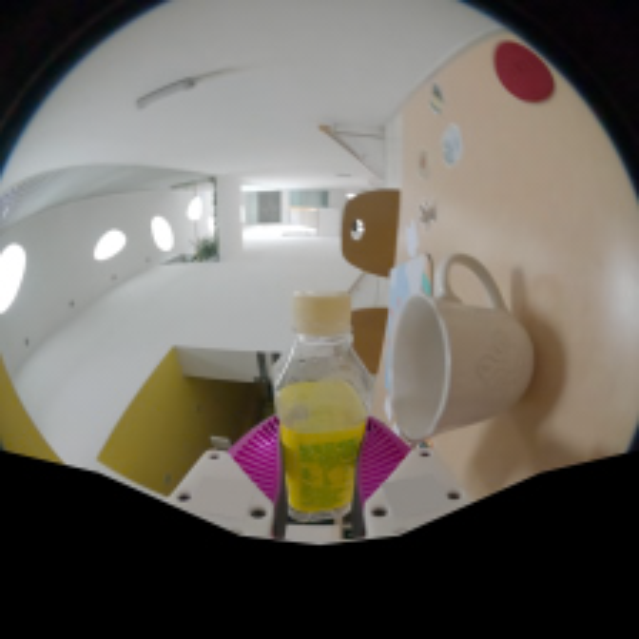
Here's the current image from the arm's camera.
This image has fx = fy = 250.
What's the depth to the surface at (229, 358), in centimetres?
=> Around 347.9 centimetres.
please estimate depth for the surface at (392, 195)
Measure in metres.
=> Around 0.883 metres.
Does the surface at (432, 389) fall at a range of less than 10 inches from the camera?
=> Yes.
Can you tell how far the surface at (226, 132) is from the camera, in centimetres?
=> Around 288.7 centimetres.
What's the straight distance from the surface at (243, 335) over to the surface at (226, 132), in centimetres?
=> Around 330.3 centimetres.
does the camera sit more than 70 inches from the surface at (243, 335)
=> Yes.
